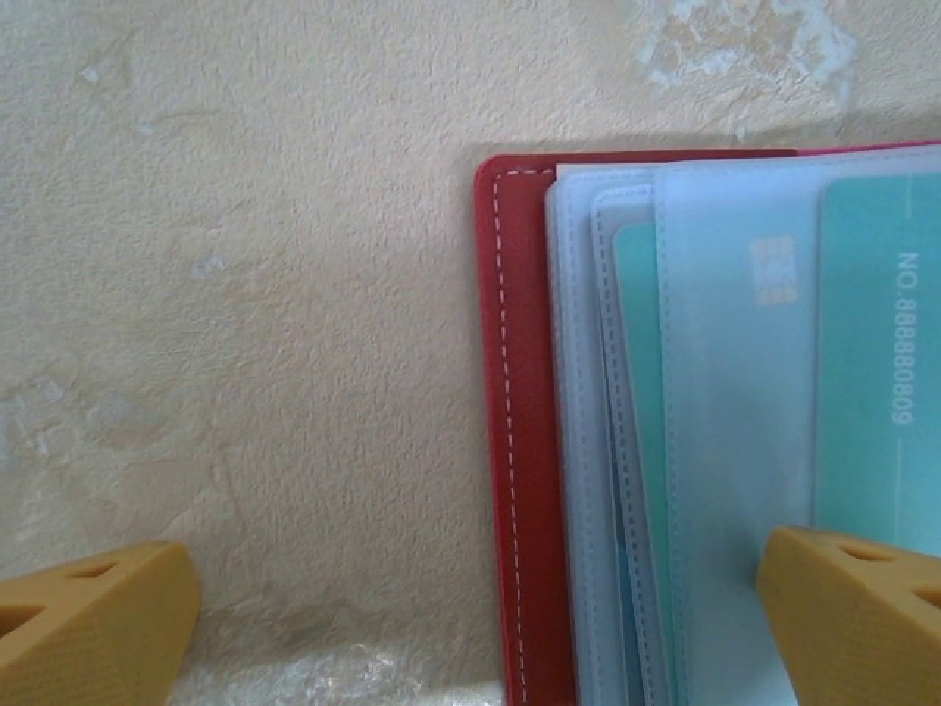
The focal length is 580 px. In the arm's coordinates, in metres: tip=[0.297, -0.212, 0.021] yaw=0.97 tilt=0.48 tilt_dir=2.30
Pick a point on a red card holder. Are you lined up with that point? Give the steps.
Red card holder: pixel (510, 184)
Spot straight below the gripper: (464, 545)
Offset right in the picture ≈ 0.007 m
Offset up in the picture ≈ 0.062 m
Picture right, in the arm's axes = (cos(yaw), sin(yaw)) = (cos(0.97), sin(0.97)) = (0.565, 0.825)
Picture up, in the arm's axes = (-sin(yaw), cos(yaw)) = (-0.825, 0.565)
Move = offset right × picture right + offset up × picture up = 0.007 × (0.565, 0.825) + 0.062 × (-0.825, 0.565) = (-0.047, 0.041) m
Goal = tip + move = (0.297, -0.212) + (-0.047, 0.041) = (0.250, -0.171) m
Distance to move = √((-0.047)² + 0.041²) = 0.062 m
Lined up (within 0.02 m)? 0.062 ≥ 0.02, so no
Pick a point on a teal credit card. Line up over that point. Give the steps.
Teal credit card: pixel (877, 452)
Spot straight below the gripper: (464, 545)
Offset right in the picture ≈ 0.066 m
Offset up in the picture ≈ 0.017 m
Picture right, in the arm's axes = (cos(yaw), sin(yaw)) = (cos(0.97), sin(0.97)) = (0.565, 0.825)
Picture up, in the arm's axes = (-sin(yaw), cos(yaw)) = (-0.825, 0.565)
Move = offset right × picture right + offset up × picture up = 0.066 × (0.565, 0.825) + 0.017 × (-0.825, 0.565) = (0.023, 0.064) m
Goal = tip + move = (0.297, -0.212) + (0.023, 0.064) = (0.320, -0.148) m
Distance to move = √(0.023² + 0.064²) = 0.068 m
Lined up already (within 0.02 m)? 0.068 ≥ 0.02, so no
